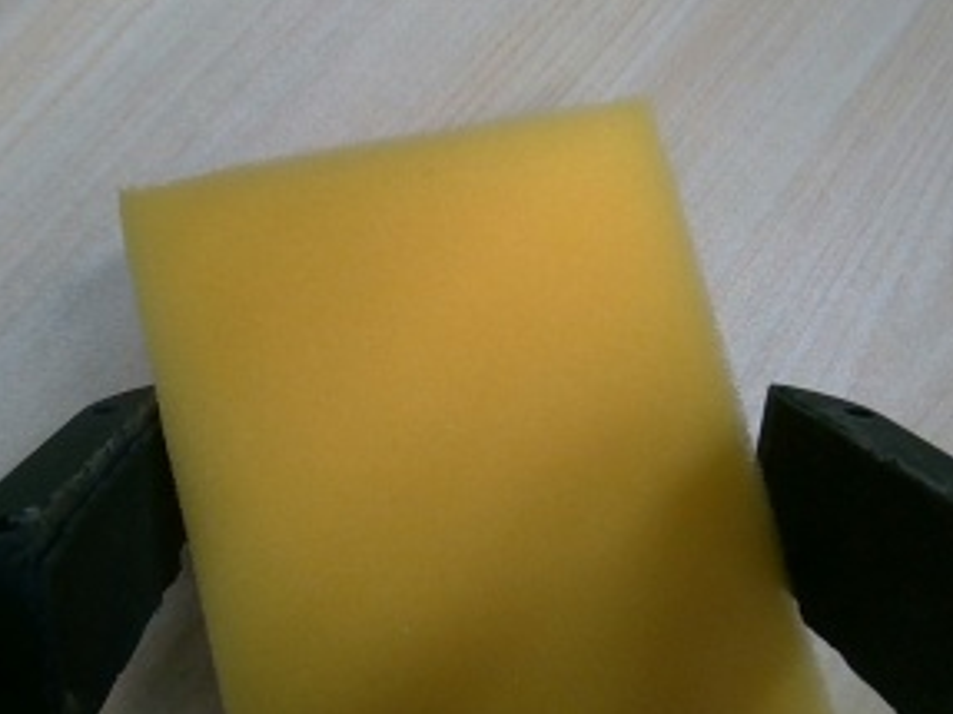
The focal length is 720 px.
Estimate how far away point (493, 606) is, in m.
0.076
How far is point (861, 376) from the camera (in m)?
0.127
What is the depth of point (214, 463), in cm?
7.6
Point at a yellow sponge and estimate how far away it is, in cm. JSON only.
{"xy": [469, 489], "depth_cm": 7.7}
